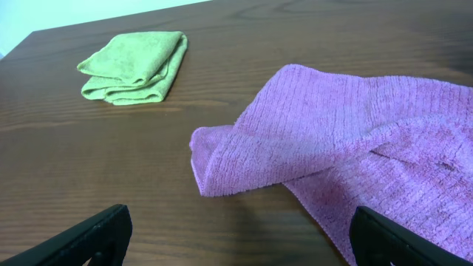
Query: What is the projected distance from the fingertips to the green cloth at 131,67 along the approach direction? I need it in mm. Roughly is fine.
Result: About 292 millimeters
Query: Would the gripper have to move left or right to meet the green cloth at 131,67?
Result: Left
